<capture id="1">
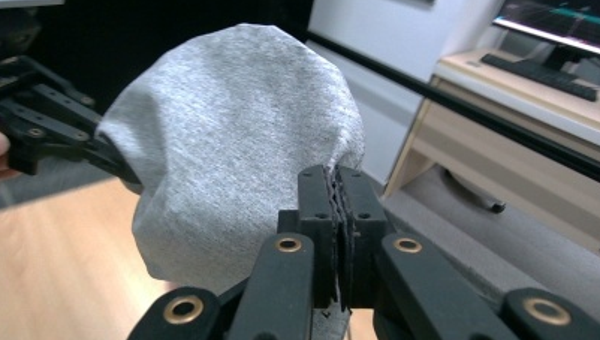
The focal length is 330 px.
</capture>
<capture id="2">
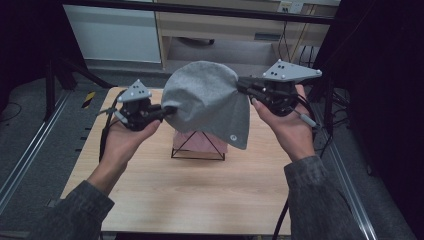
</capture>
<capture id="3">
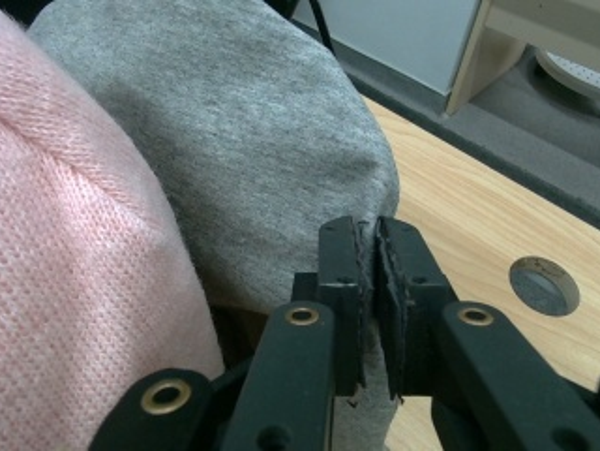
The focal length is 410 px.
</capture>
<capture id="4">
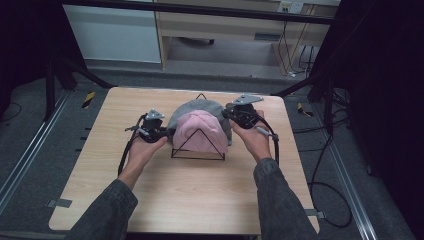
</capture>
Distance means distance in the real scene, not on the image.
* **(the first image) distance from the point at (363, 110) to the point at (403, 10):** 0.49 m
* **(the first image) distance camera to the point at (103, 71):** 1.11 m
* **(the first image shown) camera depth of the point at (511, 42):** 1.71 m
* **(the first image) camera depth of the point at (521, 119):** 1.14 m
